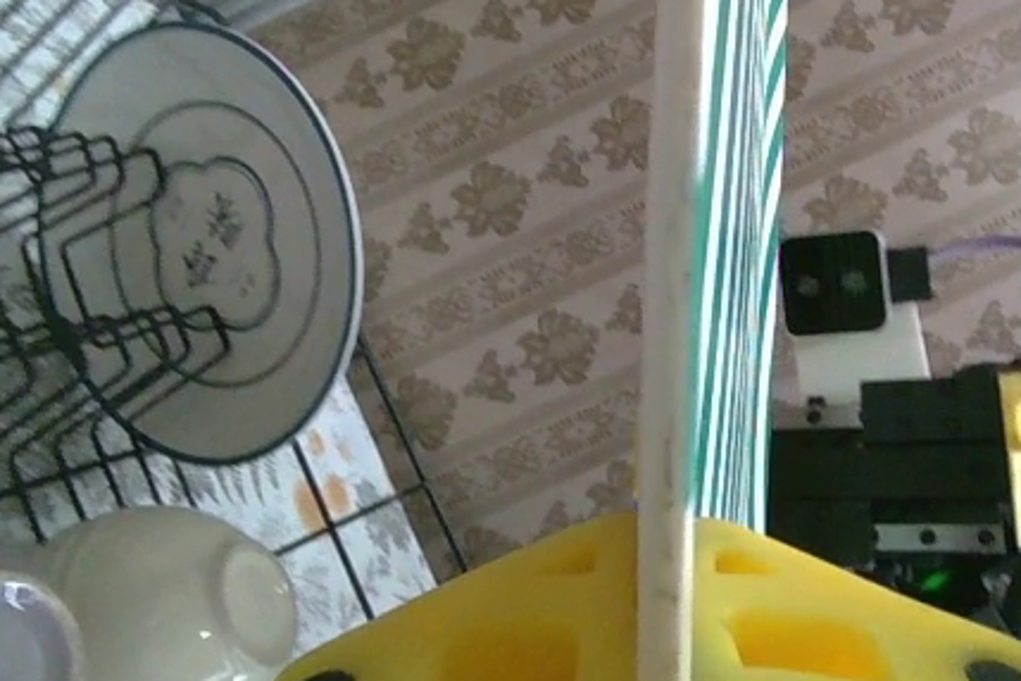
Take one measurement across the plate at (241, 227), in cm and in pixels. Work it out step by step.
Real size ~ 19.6 cm
Opposite edges: (109, 49), (295, 432)
Size in pixels = sqrt((295 - 109)**2 + (432 - 49)**2) = 426 px
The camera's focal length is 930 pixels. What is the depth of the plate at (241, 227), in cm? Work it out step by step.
Distance = focal length * real size / size in pixels = 930 * 19.6 / 426 = 42.8 cm
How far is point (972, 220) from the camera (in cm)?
77.9
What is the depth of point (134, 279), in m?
0.443
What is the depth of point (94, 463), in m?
0.401
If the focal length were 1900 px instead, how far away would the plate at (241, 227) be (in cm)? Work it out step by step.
Distance = focal length * real size / size in pixels = 1900 * 19.6 / 426 = 87.4 cm
